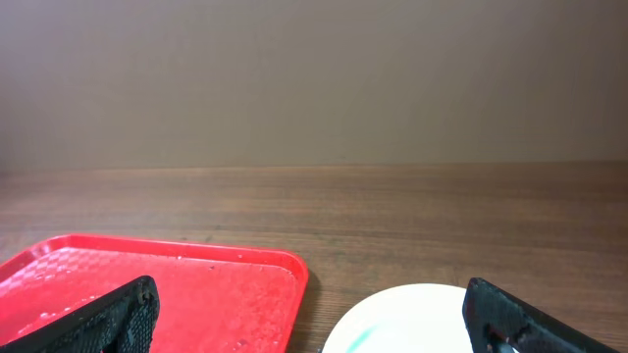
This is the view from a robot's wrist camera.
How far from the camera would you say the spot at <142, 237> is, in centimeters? Around 46.9 cm.
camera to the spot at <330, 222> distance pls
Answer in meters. Maybe 0.459 m.
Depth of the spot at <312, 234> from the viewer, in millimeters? Its depth is about 436 mm.
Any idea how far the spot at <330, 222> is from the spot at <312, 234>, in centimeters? My estimate is 3.7 cm.
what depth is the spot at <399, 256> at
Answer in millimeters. The depth is 380 mm.
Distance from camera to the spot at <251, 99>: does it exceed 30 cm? yes
